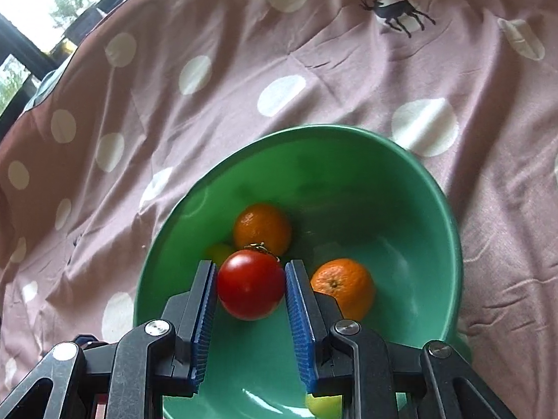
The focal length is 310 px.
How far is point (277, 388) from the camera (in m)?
0.187
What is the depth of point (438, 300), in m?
0.143
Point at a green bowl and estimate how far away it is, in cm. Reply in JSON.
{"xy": [358, 197], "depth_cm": 22.1}
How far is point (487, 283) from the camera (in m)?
0.152
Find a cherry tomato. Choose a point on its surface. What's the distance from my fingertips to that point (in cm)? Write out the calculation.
Where the fingertips would meet: pixel (254, 275), depth ≈ 12.9 cm
Cherry tomato: pixel (251, 281), depth ≈ 11.3 cm
Forward = object depth − fingertip depth = 11.3 − 12.9 = -1.6 cm
Right of the fingertips ≈ -0.1 cm
Down from the fingertips ≈ -0.2 cm
Straight-line distance = √(forward² + right² + down²) = √((-1.6)² + (-0.1)² + (-0.2)²) = 1.6 cm
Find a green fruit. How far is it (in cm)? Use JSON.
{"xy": [327, 409], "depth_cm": 13.9}
